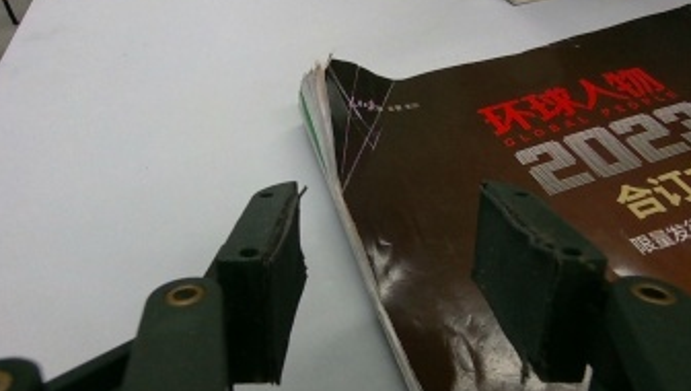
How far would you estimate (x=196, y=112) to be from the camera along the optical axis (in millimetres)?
206

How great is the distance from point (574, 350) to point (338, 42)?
0.660ft

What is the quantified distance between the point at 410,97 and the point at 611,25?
0.378ft

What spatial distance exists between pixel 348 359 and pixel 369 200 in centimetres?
4.9

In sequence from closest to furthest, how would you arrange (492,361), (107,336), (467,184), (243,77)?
(492,361) < (107,336) < (467,184) < (243,77)

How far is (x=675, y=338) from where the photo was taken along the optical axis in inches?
2.15

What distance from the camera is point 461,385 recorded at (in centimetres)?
10.7

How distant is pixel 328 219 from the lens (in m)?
0.155

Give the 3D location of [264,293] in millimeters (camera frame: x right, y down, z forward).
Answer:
(-13, 16, 72)

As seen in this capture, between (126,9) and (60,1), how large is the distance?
0.063 metres

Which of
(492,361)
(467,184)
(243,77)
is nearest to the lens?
(492,361)

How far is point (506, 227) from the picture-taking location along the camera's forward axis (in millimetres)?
83

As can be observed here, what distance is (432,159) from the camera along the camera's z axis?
16.0 cm

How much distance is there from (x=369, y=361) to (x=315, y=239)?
4.5cm

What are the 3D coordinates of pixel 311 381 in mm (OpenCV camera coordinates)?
(-9, 49, 118)

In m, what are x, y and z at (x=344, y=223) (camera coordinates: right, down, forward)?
(0.000, 0.008, 0.139)

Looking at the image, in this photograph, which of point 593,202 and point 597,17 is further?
point 597,17

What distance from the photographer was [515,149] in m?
0.162

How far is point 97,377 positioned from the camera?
0.063 meters

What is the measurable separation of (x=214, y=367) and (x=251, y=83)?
0.599 ft

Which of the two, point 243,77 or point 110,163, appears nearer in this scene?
point 110,163

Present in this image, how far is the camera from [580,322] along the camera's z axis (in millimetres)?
70

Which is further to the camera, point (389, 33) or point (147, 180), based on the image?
point (389, 33)
